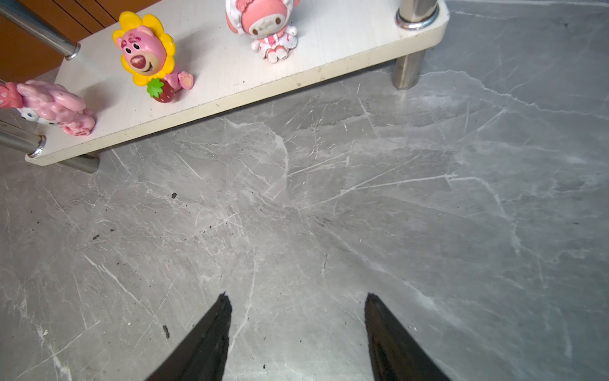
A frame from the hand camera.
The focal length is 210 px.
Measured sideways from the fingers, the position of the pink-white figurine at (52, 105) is 241 mm to the left.
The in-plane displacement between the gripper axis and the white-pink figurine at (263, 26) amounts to 23 mm to the left and 115 mm up.
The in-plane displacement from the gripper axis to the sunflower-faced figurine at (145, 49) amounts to 130 mm to the left and 102 mm up.
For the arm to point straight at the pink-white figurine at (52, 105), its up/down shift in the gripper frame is 57 mm up.
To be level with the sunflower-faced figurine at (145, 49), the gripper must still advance 155 mm.
